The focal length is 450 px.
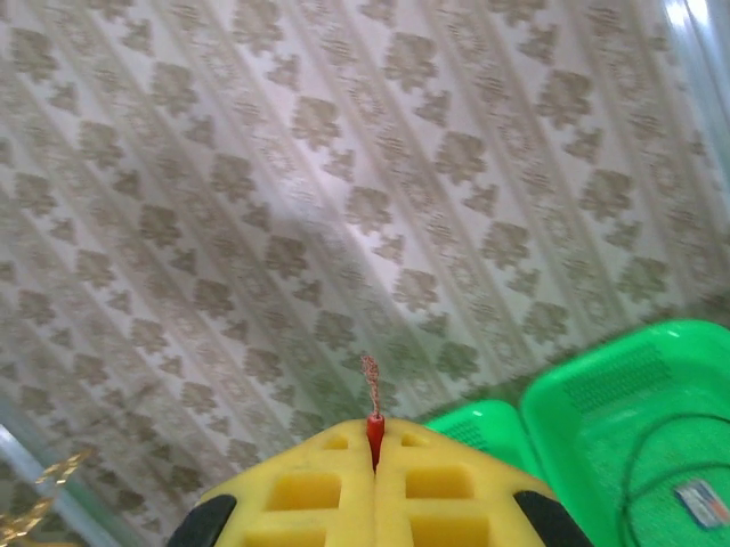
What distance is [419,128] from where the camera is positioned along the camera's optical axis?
0.570 meters

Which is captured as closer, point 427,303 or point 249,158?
point 249,158

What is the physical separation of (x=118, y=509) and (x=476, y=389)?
75.6 centimetres

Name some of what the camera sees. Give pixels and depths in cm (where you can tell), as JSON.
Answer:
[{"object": "repeating damask motif", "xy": [342, 171], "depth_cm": 60.0}, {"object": "red cable", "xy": [372, 424]}]

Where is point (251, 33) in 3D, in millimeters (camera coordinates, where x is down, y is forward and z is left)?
(-299, 551, 146)

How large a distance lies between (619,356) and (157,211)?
0.685 metres

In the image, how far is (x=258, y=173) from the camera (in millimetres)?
613

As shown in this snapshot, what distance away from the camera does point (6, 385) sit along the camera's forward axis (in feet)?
2.613

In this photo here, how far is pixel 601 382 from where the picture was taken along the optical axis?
61.8cm

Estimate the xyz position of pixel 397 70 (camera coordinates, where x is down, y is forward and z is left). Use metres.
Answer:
(-0.251, 0.548, -0.036)

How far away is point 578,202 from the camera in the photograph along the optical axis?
58.0cm

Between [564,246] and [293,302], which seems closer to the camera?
[564,246]

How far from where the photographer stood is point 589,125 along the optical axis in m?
0.546

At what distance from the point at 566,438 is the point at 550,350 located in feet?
0.405

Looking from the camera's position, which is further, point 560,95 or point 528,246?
point 528,246

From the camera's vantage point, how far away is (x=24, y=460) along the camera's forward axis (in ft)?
2.645

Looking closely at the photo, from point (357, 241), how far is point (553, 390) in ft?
1.139

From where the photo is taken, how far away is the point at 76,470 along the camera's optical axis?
0.850 metres
